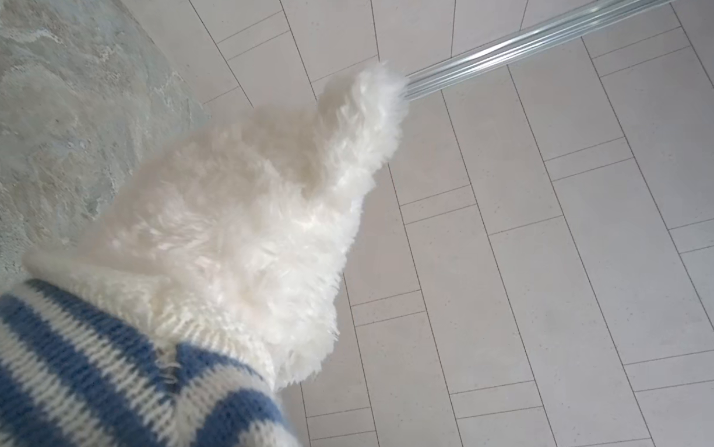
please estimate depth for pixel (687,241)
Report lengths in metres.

Around 0.721 metres

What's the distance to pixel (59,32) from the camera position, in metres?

Around 0.361 metres

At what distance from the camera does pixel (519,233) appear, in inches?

Around 29.7 inches

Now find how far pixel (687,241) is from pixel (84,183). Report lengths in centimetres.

Around 84.3 centimetres

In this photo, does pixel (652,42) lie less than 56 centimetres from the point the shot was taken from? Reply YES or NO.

NO

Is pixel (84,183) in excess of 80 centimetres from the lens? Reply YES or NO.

NO

